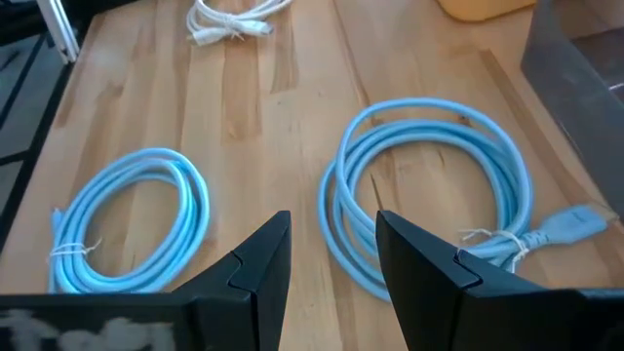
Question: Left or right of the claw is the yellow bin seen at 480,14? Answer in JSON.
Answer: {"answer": "right"}

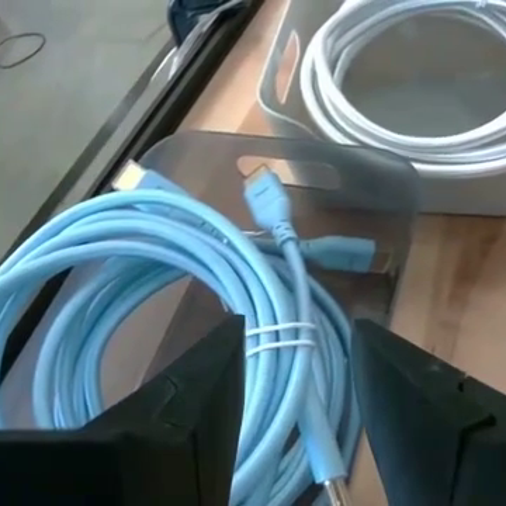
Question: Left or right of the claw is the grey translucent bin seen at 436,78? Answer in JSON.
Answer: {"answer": "right"}

